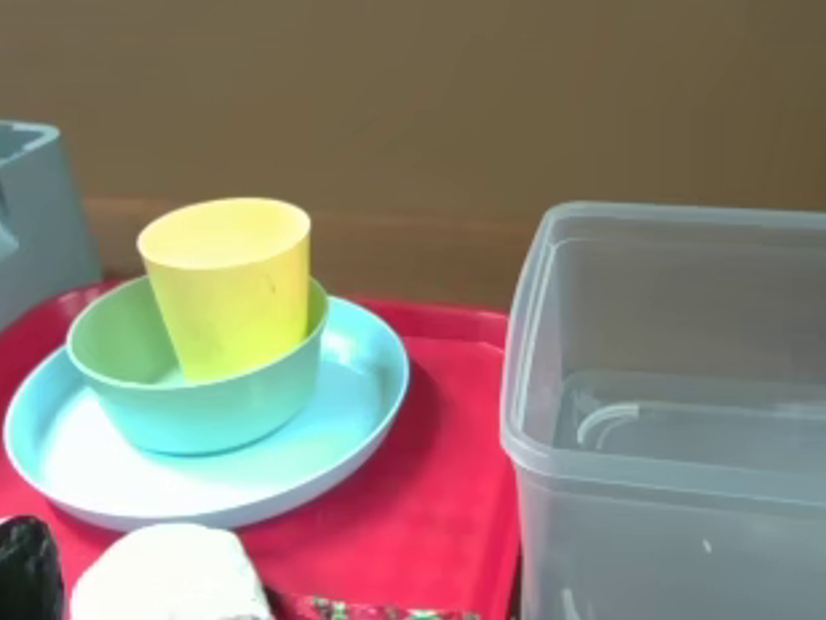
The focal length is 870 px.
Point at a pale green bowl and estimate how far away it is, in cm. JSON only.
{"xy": [172, 415], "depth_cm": 36.1}
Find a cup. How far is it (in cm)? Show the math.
Location: (225, 249)
Endpoints: (160, 306), (307, 259)
Apparent size = sqrt((307 - 160)^2 + (306 - 259)^2) = 154 px
Real size ≈ 6.8 cm
Distance = focal length * real size / apparent size = 870 * 6.8 / 154 = 38.4 cm
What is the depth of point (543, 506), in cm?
25.0
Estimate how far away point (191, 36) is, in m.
0.63
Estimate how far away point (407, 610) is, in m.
0.29
